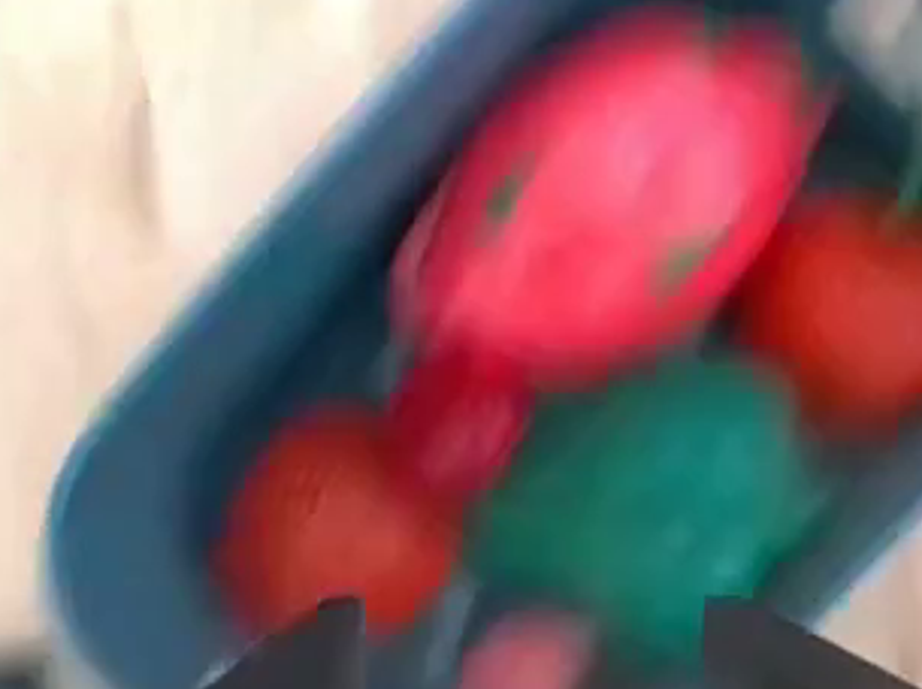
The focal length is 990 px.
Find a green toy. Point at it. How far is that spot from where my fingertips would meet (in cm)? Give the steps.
Where the fingertips would meet: pixel (551, 624), depth ≈ 10.9 cm
Green toy: pixel (648, 512), depth ≈ 16.3 cm
Forward = object depth − fingertip depth = 16.3 − 10.9 = 5.4 cm
Right of the fingertips ≈ 2.1 cm
Down from the fingertips ≈ -0.9 cm
Straight-line distance = √(forward² + right² + down²) = √(5.4² + 2.1² + (-0.9)²) = 5.9 cm
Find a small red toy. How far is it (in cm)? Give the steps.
Pixel: (600, 216)
Opposite edges: (497, 110), (731, 286)
Size in the image = √((731 − 497)² + (286 − 110)²) = 293 px
Real size ≈ 4.6 cm
Depth = focal length × real size / size in the image = 990 × 4.6 / 293 = 15.5 cm
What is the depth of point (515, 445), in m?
0.17
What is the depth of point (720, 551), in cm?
16.4
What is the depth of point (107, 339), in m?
0.20
